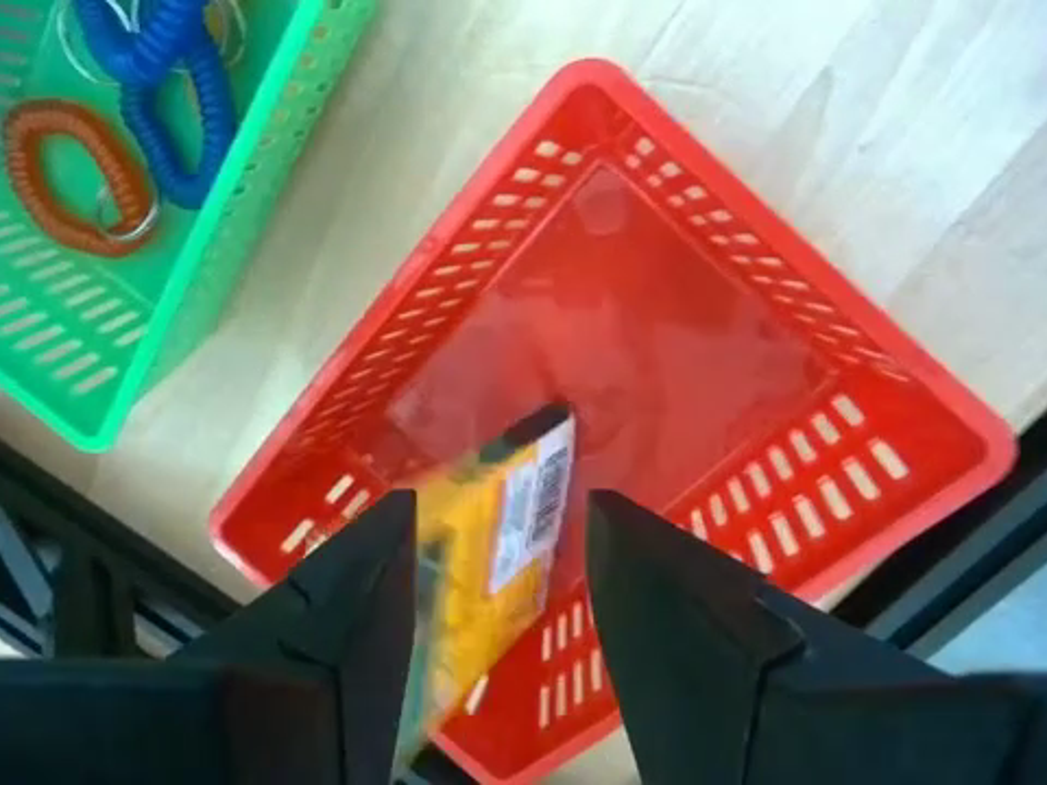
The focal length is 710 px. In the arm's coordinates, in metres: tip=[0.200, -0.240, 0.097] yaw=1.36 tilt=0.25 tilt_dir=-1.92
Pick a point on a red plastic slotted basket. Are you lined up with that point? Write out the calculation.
Red plastic slotted basket: at (646, 415)
Spot straight below the gripper: (556, 356)
Error right in the image ~ 0.026 m
Error up in the image ~ -0.017 m
Image right, in the arm's axes = (cos(yaw), sin(yaw)) = (cos(1.36), sin(1.36)) = (0.209, 0.978)
Image up, in the arm's axes = (-sin(yaw), cos(yaw)) = (-0.978, 0.209)
Move = error right * image right + error up * image up = 0.026 * (0.209, 0.978) + (-0.017) * (-0.978, 0.209) = (0.022, 0.022) m
New position = tip + move = (0.200, -0.240) + (0.022, 0.022) = (0.222, -0.218) m
Length of the move = sqrt(0.022**2 + 0.022**2) = 0.031 m
Lined up (within 0.02 m)? 0.031 >= 0.02, so no
